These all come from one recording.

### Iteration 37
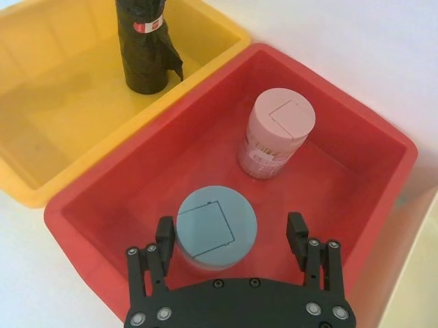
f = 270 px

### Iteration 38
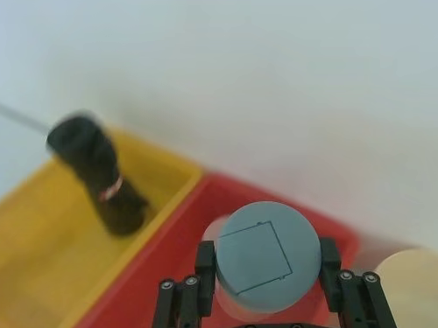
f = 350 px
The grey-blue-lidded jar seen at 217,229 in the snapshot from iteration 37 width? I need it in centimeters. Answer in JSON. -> {"answer_cm": 4.9}
